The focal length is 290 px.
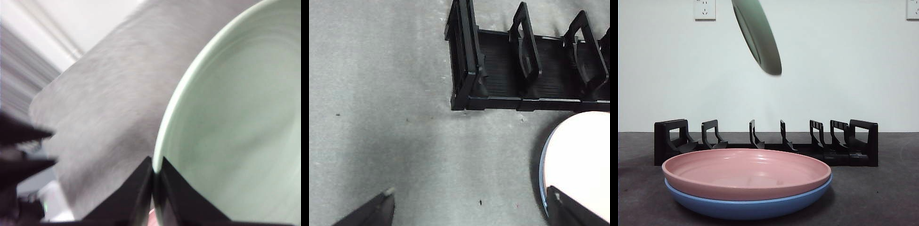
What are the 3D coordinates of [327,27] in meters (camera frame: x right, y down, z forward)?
(-0.159, -0.103, 0.366)

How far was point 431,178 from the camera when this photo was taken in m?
0.311

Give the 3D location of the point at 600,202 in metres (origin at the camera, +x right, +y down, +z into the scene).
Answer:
(0.169, 0.107, 0.340)

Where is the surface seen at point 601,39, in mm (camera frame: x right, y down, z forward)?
(214, -110, 437)

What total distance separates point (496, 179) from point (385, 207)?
23.2cm

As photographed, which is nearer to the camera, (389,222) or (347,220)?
(347,220)

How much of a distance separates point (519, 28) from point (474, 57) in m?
0.145

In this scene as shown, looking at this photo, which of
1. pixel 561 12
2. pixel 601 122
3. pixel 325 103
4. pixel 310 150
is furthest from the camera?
pixel 561 12

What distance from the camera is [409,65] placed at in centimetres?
36.9

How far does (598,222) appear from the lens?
3.39 inches

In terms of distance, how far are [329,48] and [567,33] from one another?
0.313m

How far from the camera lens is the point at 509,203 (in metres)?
0.318

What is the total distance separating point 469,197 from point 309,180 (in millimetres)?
159

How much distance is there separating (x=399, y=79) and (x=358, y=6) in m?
0.119

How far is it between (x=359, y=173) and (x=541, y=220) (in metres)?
0.202

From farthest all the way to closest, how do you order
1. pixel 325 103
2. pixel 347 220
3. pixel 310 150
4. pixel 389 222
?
pixel 325 103
pixel 310 150
pixel 389 222
pixel 347 220

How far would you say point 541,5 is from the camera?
1.570 ft

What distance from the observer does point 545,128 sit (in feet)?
1.228

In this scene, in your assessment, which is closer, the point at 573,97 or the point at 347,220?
the point at 347,220

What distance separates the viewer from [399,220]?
28.5 centimetres

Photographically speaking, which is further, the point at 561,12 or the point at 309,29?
the point at 561,12

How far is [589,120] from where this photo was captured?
37.0 cm

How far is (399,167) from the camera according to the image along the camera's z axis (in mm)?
309
